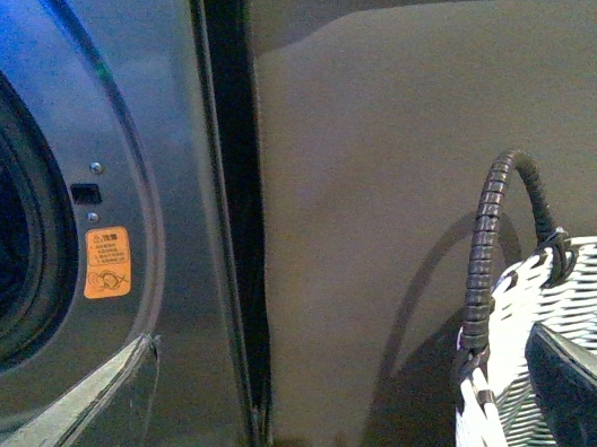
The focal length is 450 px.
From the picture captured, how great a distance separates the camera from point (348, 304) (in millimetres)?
367

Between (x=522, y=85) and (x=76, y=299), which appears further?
(x=76, y=299)

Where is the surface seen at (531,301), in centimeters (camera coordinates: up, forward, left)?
(-5.4, 31.0, -16.2)

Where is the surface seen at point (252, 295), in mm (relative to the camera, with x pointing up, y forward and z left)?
(-59, 370, 38)

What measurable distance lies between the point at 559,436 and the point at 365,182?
0.239 m

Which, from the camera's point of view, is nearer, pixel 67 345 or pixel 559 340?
pixel 559 340

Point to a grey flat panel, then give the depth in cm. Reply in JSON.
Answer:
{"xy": [383, 221], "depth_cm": 33.1}

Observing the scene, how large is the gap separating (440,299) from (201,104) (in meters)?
0.235

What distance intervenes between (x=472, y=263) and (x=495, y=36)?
15.2cm

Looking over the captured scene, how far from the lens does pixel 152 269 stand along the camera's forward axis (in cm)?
33.1

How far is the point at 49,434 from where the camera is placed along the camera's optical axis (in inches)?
2.61

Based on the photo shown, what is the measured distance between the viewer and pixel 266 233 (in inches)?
13.48

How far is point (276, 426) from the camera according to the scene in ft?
1.453

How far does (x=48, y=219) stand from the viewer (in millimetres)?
319

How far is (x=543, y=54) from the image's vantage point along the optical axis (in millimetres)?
275

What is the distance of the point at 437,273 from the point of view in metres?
0.350

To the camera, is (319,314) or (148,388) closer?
(148,388)

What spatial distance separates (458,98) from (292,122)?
107 mm

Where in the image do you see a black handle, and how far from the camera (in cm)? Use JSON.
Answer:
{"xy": [487, 245], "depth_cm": 20.1}
